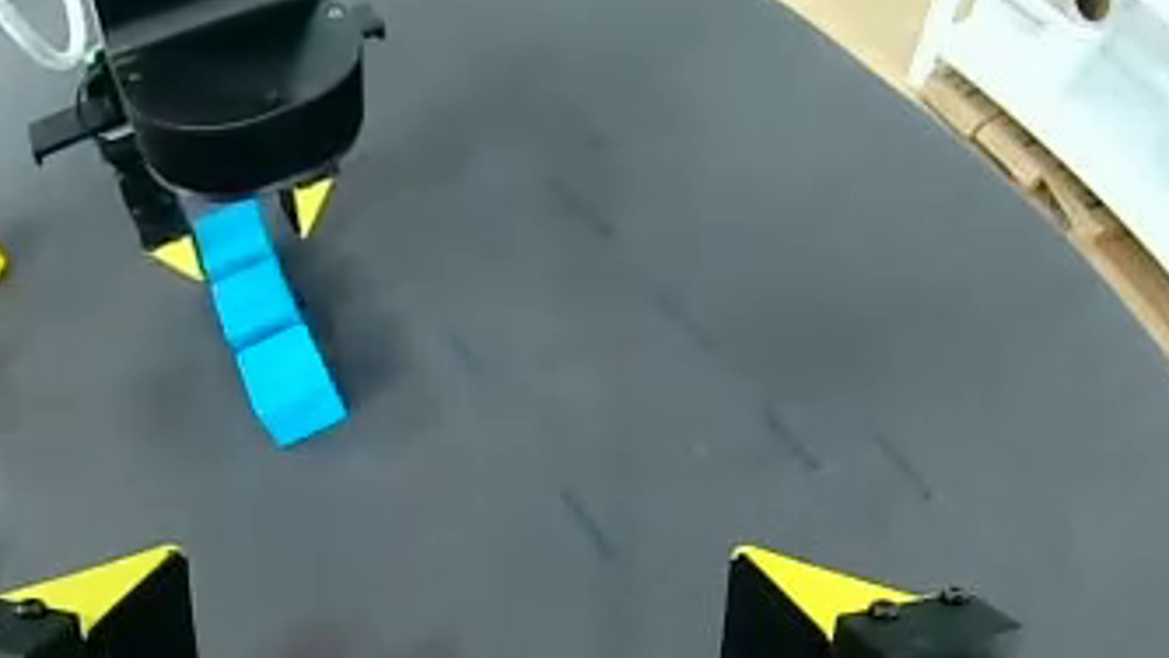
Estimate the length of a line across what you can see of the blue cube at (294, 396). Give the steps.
Real span: about 3.8 cm
Endpoints: (267, 341), (312, 432)
Span in the image = sqrt((312 - 267)^2 + (432 - 341)^2) = 102 px
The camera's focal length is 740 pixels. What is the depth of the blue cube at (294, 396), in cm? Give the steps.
Distance from the camera = focal length * real span / span in the image = 740 * 3.8 / 102 = 27.6 cm
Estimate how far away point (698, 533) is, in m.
0.249
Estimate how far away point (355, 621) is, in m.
0.241
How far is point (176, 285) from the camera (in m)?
0.333
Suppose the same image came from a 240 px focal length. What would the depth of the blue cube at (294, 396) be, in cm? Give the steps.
Distance from the camera = focal length * real span / span in the image = 240 * 3.8 / 102 = 8.9 cm
